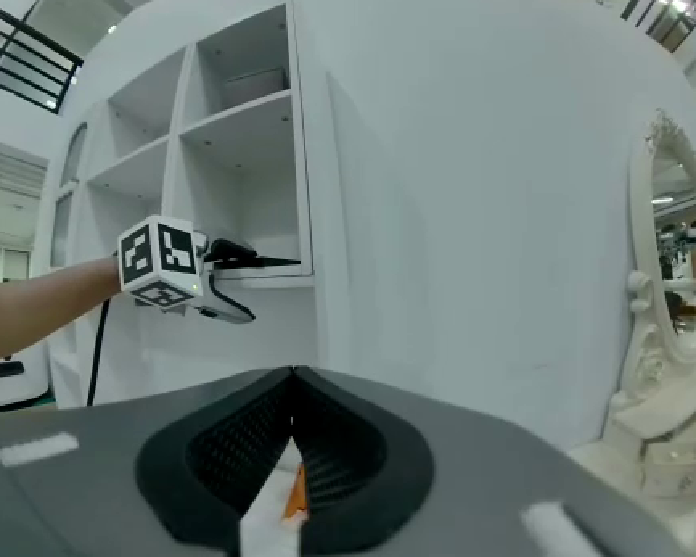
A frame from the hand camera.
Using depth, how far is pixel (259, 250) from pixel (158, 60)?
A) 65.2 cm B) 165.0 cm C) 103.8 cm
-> A
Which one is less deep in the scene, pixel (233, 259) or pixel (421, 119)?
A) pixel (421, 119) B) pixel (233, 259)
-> B
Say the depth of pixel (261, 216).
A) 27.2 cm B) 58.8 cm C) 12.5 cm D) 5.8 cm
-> B
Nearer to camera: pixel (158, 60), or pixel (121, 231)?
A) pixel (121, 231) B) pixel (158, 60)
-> B
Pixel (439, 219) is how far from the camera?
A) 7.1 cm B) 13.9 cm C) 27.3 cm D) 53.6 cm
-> D
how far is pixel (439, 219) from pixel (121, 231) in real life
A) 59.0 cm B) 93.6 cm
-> B
